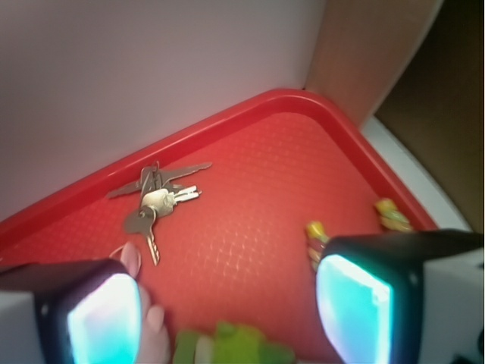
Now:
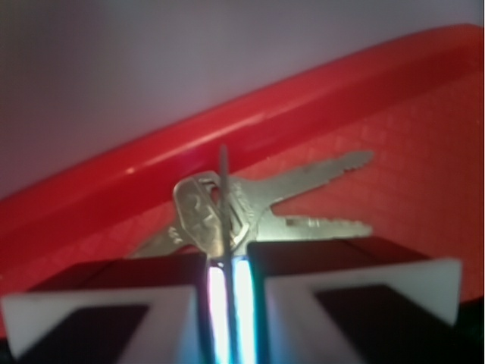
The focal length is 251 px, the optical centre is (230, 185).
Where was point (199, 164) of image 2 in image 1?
[145, 165]
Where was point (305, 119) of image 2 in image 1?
[184, 146]
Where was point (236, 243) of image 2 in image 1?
[159, 192]
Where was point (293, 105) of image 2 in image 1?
[177, 142]
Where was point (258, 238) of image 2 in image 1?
[167, 190]
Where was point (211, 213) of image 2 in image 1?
[151, 180]
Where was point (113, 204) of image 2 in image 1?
[115, 181]
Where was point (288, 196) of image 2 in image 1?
[178, 175]
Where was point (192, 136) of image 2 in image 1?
[142, 156]
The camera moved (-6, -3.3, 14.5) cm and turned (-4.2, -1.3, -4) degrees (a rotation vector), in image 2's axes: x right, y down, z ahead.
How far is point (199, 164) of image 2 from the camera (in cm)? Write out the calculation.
Same point in image 1: (145, 165)
Lens distortion: small
Corrected for the turn = (145, 165) rotated by (4.2, 1.3, 4) degrees = (153, 141)
Parallax in x = 153 - 199 = -46 px
Pixels from centre = 153 - 230 = -77 px
Depth = (focal length * move right - pixels from centre * move ahead) / parallax = (251 * (-6) - (-77) * 14.5) / (-46) = (-1506 - (-1116.5)) / (-46) = -389.5 / (-46) = 8.5 cm
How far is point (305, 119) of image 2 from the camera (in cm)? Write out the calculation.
Same point in image 1: (184, 146)
Lens distortion: small
Corrected for the turn = (184, 146) rotated by (4.2, 1.3, 4) degrees = (193, 124)
Parallax in x = 193 - 305 = -112 px
Pixels from centre = 193 - 230 = -37 px
Depth = (focal length * move right - pixels from centre * move ahead) / parallax = (251 * (-6) - (-37) * 14.5) / (-112) = (-1506 - (-536.5)) / (-112) = -969.5 / (-112) = 8.7 cm
